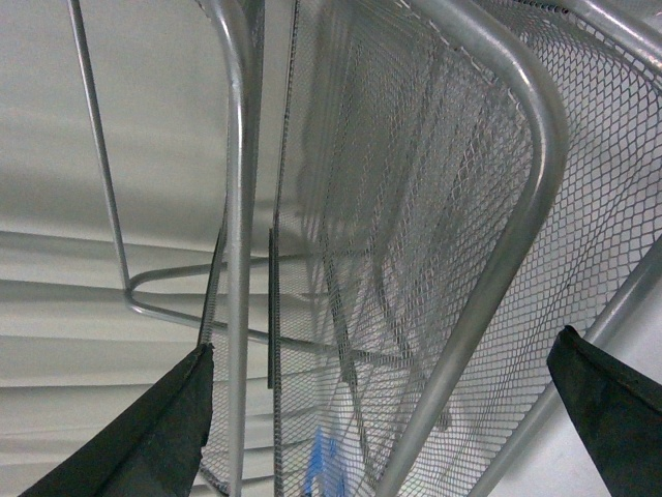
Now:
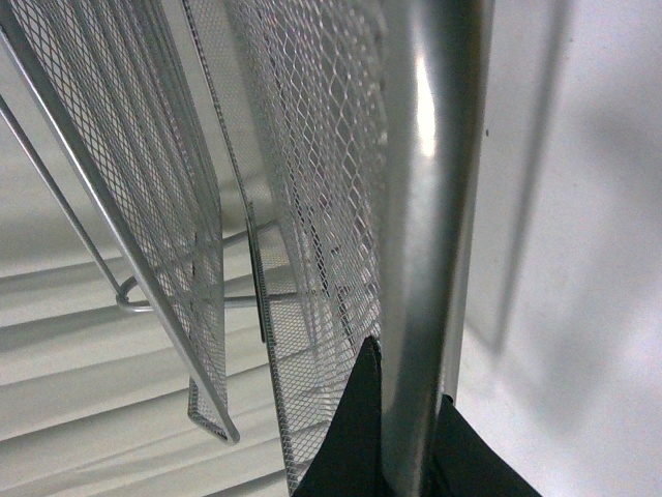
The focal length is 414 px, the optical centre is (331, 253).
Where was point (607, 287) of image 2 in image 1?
out of view
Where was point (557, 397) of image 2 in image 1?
out of view
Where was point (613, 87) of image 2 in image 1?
out of view
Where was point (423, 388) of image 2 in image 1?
on the gripper
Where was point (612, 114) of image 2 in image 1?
out of view
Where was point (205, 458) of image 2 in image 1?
hidden
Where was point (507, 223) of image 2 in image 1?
hidden
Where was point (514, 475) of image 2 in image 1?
on the gripper
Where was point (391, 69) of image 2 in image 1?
moved
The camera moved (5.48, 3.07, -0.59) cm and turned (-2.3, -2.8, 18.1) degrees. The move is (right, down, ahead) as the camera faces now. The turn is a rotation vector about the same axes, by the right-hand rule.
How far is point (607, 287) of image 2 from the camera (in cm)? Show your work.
In image 1: out of view, so can't triangulate
Estimated depth ≈ 14.9 cm
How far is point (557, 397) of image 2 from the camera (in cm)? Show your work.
In image 1: out of view, so can't triangulate
Estimated depth ≈ 19.9 cm
